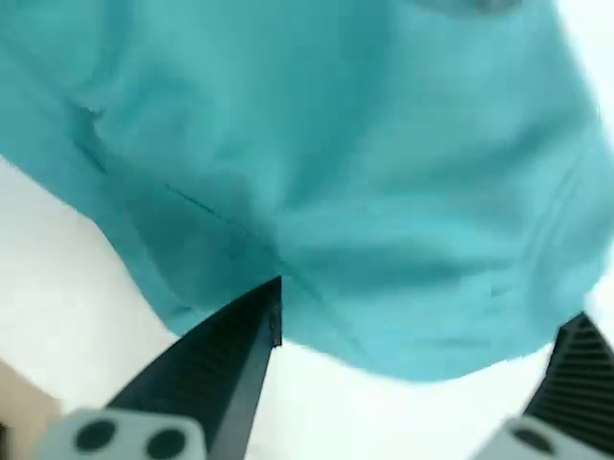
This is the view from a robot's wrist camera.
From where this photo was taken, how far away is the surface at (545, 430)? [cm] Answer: 7.2 centimetres.
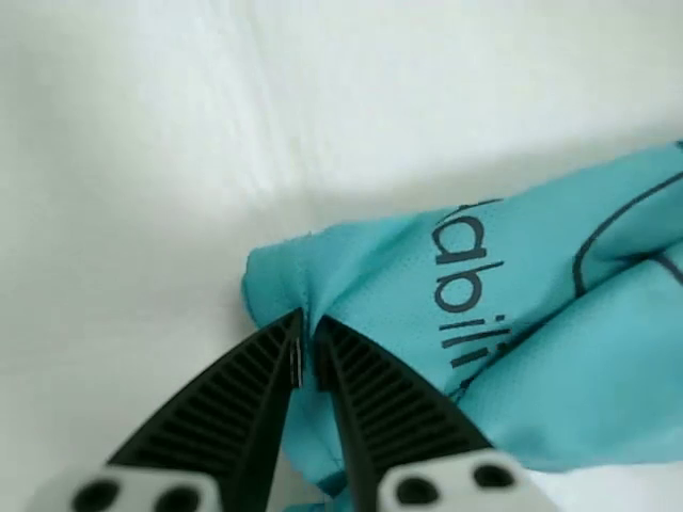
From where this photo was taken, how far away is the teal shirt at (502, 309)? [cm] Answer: 15.1 centimetres.
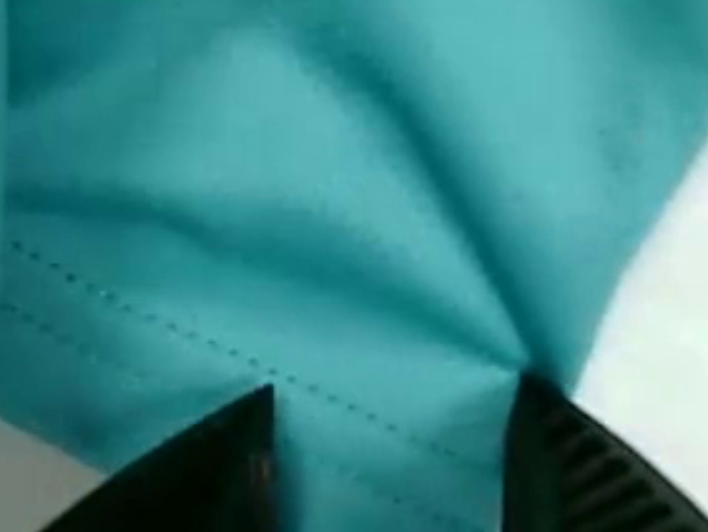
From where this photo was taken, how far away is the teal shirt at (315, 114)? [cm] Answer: 11.7 centimetres.
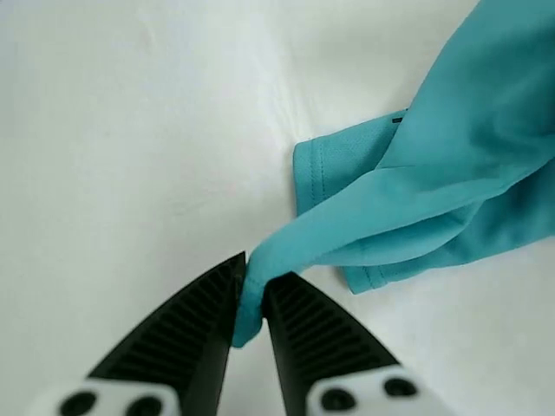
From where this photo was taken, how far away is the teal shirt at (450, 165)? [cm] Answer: 18.9 centimetres.
